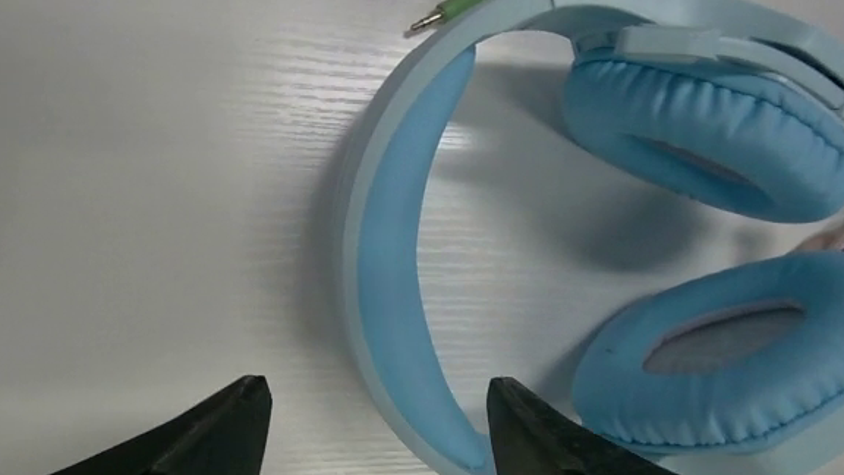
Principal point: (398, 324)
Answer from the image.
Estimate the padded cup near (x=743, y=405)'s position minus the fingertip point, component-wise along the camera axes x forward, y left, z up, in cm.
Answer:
[3.1, -11.6, -0.9]
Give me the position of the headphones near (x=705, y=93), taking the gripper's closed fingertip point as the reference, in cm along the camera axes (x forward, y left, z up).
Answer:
[2.6, -10.1, 8.8]
